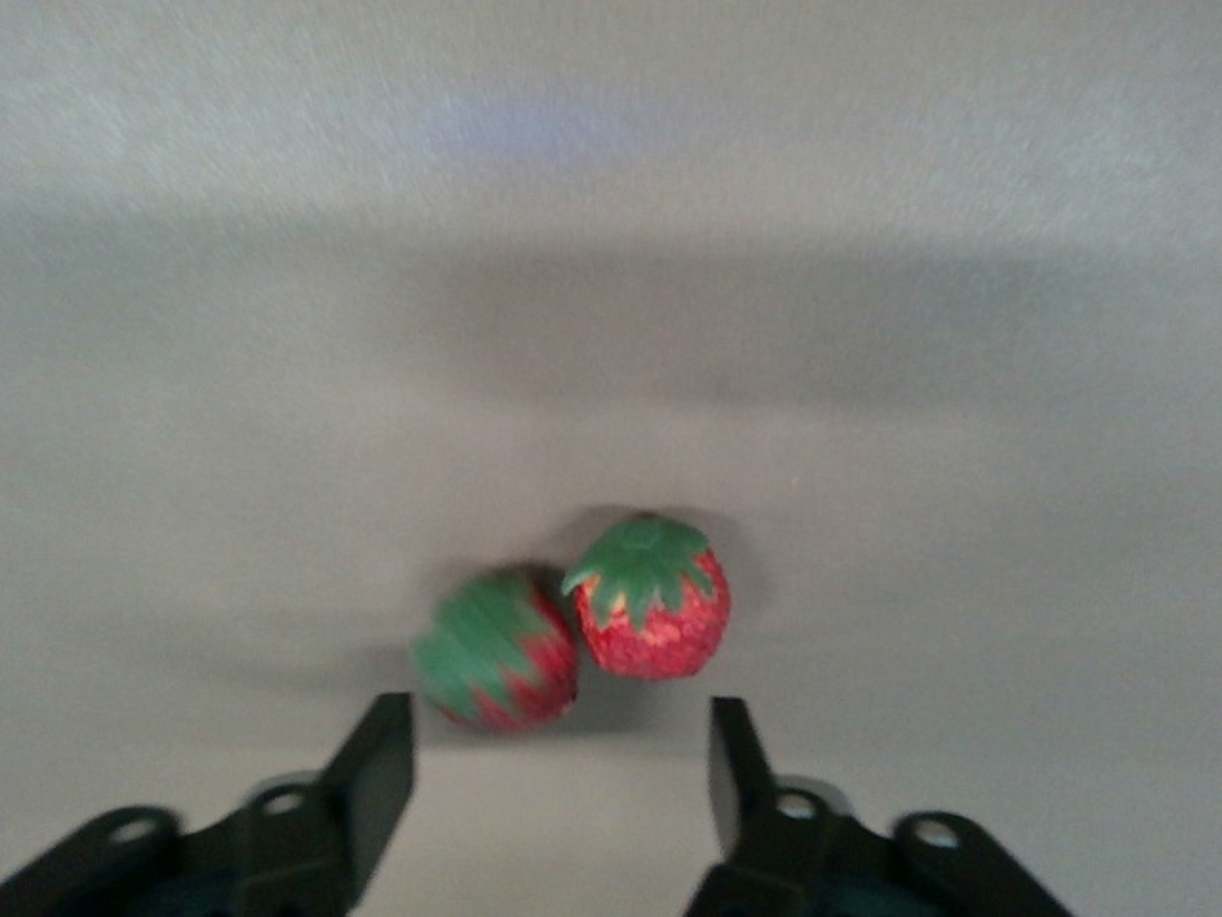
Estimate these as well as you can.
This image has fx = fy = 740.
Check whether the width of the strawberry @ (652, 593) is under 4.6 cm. Yes.
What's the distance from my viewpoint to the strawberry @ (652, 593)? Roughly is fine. 14 cm.
